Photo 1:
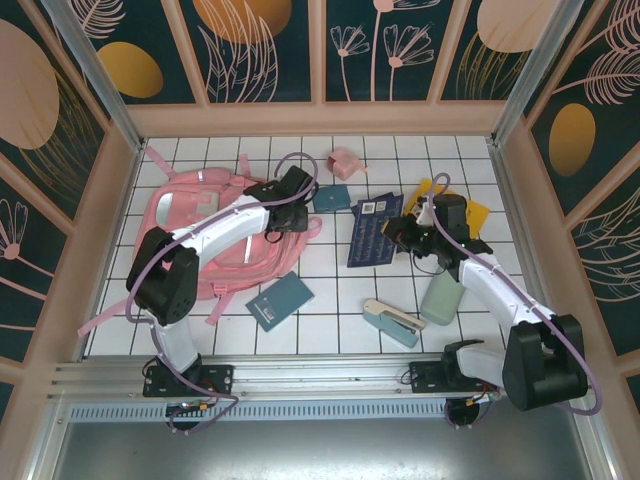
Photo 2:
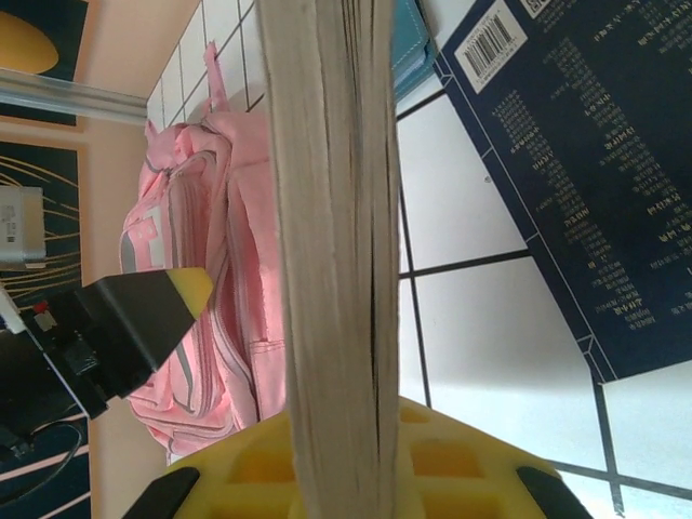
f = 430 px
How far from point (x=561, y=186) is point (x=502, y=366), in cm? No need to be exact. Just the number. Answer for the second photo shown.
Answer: 9
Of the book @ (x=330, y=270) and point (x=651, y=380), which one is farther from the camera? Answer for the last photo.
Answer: point (x=651, y=380)
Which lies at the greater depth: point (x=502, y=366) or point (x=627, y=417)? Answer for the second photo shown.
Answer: point (x=502, y=366)
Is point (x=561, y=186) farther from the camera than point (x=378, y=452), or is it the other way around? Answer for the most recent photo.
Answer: point (x=561, y=186)
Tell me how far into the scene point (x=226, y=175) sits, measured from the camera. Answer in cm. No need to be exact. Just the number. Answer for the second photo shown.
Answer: 35
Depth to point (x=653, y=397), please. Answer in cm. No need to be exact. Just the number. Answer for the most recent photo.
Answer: 17
